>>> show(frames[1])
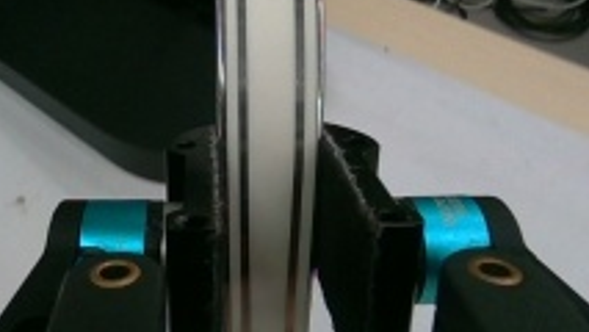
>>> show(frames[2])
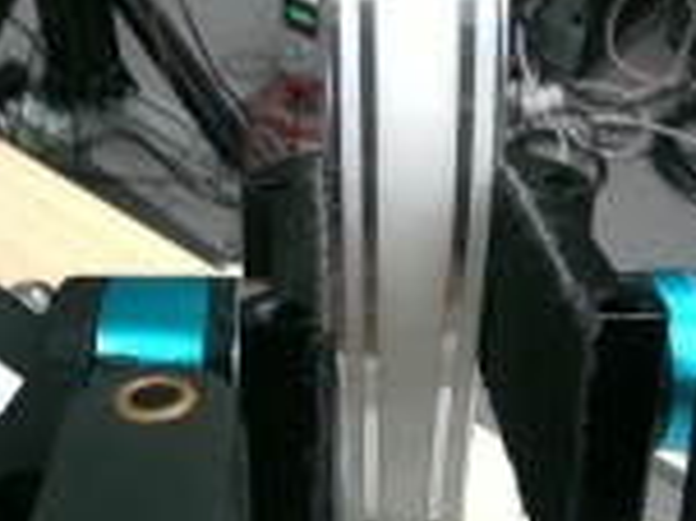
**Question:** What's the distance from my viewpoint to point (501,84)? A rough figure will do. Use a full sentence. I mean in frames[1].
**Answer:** The camera sees point (501,84) at a depth of 43 cm.

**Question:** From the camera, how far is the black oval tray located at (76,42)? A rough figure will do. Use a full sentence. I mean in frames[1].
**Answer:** The black oval tray located at (76,42) sits 43 cm from the camera.

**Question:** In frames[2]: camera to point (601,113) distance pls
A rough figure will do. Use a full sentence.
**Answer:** Seen from the camera, point (601,113) lies at a depth of 145 cm.

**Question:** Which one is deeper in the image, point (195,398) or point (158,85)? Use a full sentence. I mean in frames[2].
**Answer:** Of point (158,85) and point (195,398), the one with the larger depth is point (158,85).

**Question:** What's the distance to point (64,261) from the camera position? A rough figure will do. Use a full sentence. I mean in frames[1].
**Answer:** The distance from the camera to point (64,261) comes out to 7 cm.

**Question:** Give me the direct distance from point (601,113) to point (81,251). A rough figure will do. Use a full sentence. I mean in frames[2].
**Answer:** The vector from point (601,113) to point (81,251) has a length of 113 cm.

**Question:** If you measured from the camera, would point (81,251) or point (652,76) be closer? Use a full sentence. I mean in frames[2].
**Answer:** Between point (652,76) and point (81,251), the nearer to the camera turns out to be point (81,251).

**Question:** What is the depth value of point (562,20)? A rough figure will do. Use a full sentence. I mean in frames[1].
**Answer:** From the look of it, point (562,20) is 147 cm from the camera.

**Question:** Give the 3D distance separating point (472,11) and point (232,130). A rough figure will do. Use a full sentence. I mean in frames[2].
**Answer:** In the real scene, point (472,11) and point (232,130) are separated by 124 cm, point to point.

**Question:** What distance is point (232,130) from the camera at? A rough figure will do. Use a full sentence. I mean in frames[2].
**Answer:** Point (232,130) appears at a camera distance of 130 cm.

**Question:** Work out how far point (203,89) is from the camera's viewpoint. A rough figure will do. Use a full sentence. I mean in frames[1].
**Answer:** The distance from the camera to point (203,89) is 40 cm.

